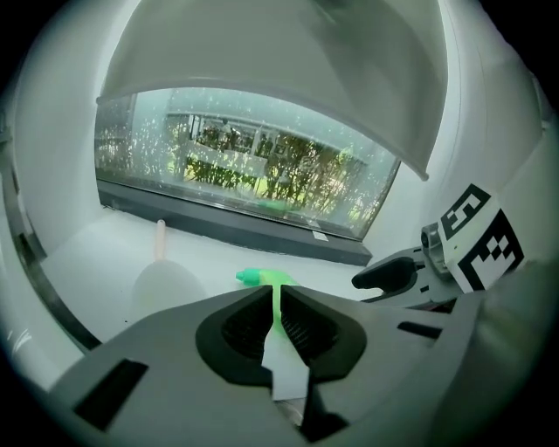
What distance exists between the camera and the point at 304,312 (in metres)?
0.071

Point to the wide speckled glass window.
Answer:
(254, 189)

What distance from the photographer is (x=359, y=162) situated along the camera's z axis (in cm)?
33.3

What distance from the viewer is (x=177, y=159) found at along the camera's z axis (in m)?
0.333

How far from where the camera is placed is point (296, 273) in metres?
0.285

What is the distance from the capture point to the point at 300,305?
0.076 meters

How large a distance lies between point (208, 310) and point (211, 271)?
0.200 metres

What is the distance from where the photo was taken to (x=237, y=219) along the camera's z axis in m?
0.325

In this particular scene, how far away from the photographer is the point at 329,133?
0.993 ft

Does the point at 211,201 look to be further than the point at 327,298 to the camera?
Yes

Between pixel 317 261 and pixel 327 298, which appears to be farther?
pixel 317 261

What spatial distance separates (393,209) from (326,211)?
21.3cm

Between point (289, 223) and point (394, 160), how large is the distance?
39.0 centimetres

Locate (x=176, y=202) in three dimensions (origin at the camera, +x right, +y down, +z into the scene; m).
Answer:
(-0.278, -0.055, 0.309)

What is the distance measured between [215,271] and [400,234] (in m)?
0.473

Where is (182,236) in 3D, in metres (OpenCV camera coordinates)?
(-0.228, 0.034, 0.276)

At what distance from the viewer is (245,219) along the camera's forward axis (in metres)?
0.337

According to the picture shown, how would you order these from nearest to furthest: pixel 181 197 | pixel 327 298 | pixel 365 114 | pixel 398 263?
pixel 327 298
pixel 398 263
pixel 365 114
pixel 181 197
